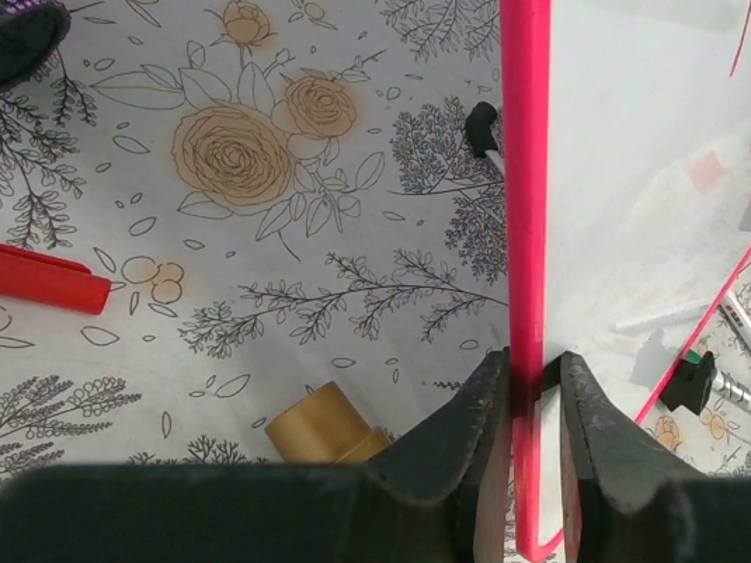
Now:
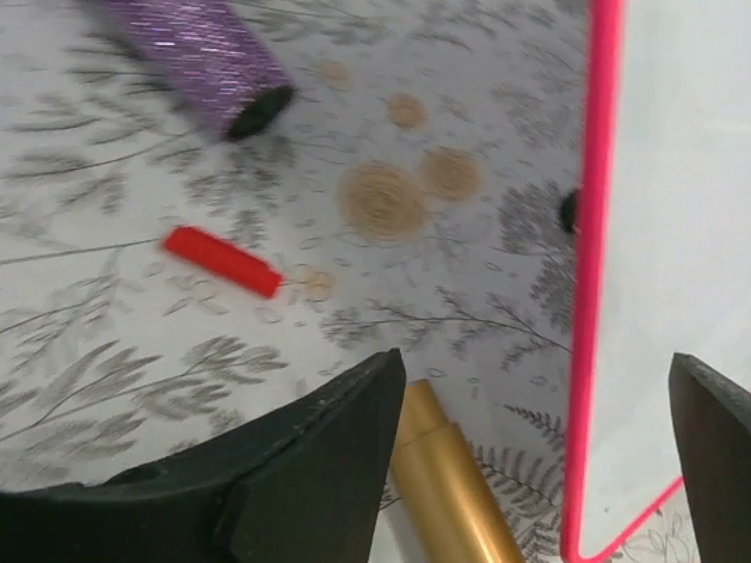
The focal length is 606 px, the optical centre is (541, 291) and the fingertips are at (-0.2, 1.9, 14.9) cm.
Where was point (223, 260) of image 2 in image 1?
[12, 272]
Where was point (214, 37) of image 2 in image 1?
out of view
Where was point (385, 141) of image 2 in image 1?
[223, 69]
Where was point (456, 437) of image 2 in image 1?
[381, 449]
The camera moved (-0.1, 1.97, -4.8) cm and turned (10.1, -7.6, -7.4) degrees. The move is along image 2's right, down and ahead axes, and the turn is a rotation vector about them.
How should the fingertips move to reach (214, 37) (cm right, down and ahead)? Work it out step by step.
In image 1: out of view, so can't triangulate
Depth ≈ 22.5 cm
Right of the camera ≈ -12.3 cm
Down from the camera ≈ -9.6 cm
From the fingertips = (right, down, depth) − fingertips = (-12.3, -9.6, 22.5) − (-0.2, 1.9, 14.9) = (-12.1, -11.5, 7.6) cm
Would closing now pinch that exact spot? no
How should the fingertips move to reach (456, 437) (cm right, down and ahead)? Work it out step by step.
In image 1: (381, 449)
Lens distortion: small
Without the rotation = (381, 449) rotated by (-10.1, 7.6, 7.4) degrees = (431, 545)
Shift in y = 545 − 437 = 108 px
Pixels from centre = 545 − 291 = 254 px
Depth = (focal length × move down − pixels from centre × move ahead) / shift = (606 × 1.97 − 254 × (-4.8)) / 108 = (1193.82 − (-1219.2)) / 108 = 2413.02 / 108 = 22.3 cm
Right of the camera = (x − centre x) × depth / focal length = (456 − 541) × 22.3 / 606 = -3.1 cm
Down from the camera = (y − centre y) × depth / focal length = (437 − 291) × 22.3 / 606 = 5.4 cm
From the fingertips = (right, down, depth) − fingertips = (-3.1, 5.4, 22.3) − (-0.2, 1.9, 14.9) = (-2.9, 3.5, 7.4) cm
Would closing now pinch that exact spot? no
